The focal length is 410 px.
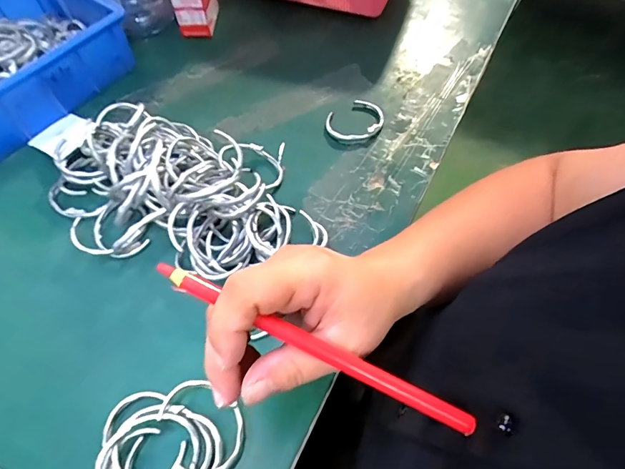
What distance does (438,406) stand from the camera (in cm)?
19.3

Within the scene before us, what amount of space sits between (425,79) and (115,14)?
357mm

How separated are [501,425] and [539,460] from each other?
19mm

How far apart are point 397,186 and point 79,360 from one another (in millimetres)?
327

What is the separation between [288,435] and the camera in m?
0.30

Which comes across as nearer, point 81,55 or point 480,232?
point 480,232

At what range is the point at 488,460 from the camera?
17.4 centimetres

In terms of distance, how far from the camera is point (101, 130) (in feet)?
1.31

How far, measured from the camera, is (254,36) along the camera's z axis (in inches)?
20.91

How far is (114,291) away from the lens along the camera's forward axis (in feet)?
1.20

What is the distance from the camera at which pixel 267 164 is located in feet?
1.41

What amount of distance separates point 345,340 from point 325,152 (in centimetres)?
27.1

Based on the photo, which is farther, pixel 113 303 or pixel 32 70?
pixel 32 70

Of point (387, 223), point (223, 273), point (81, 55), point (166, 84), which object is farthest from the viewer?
point (166, 84)

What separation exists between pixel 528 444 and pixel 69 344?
0.34 metres

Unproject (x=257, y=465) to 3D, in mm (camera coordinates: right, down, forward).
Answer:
(-39, 165, 291)

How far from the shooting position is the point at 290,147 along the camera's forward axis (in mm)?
435

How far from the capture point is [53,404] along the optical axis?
1.054 feet

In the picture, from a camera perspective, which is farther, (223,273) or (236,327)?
(223,273)

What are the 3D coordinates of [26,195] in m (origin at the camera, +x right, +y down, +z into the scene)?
(-0.292, -0.040, 0.418)

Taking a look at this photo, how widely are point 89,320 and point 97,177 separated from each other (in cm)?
13.7

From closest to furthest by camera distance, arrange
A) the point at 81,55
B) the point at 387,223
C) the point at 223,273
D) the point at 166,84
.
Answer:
the point at 223,273 < the point at 387,223 < the point at 81,55 < the point at 166,84

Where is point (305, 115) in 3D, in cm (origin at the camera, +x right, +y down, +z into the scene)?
(-0.8, -13.4, 45.9)
